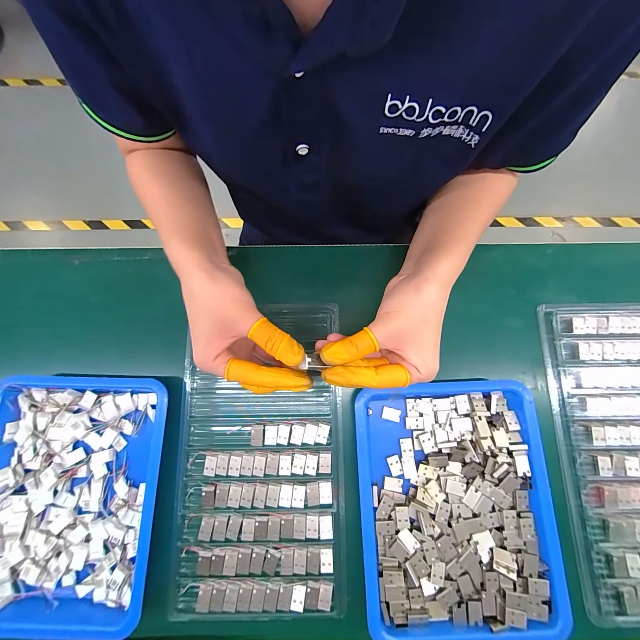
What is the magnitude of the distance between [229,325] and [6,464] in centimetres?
28.4

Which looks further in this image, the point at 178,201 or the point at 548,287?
the point at 548,287

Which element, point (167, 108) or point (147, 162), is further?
point (147, 162)

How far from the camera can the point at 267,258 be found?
1.102ft

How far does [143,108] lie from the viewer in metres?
0.24

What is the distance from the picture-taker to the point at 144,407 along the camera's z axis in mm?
286

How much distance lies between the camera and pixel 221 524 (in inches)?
10.46

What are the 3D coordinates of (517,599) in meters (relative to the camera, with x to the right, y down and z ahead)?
(0.169, 0.239, 0.236)

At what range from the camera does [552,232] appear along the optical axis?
116.3cm

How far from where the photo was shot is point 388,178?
255mm

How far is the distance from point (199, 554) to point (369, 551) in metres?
0.16

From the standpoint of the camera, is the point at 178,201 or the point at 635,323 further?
the point at 635,323

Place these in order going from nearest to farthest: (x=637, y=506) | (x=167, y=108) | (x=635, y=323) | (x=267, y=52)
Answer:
(x=267, y=52), (x=167, y=108), (x=637, y=506), (x=635, y=323)

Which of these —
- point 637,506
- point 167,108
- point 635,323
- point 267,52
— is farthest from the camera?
point 635,323

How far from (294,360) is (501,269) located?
0.907 ft

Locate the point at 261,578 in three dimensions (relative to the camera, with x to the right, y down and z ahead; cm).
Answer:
(-5.4, 24.1, 25.7)

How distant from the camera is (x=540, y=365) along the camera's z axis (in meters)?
0.30

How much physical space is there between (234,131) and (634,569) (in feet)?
1.74

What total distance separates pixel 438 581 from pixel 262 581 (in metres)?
0.16

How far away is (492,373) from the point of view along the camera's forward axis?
11.83 inches

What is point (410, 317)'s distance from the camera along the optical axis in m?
0.21

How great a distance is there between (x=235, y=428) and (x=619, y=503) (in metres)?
0.38

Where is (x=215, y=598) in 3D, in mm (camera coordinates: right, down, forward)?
(-96, 255, 253)
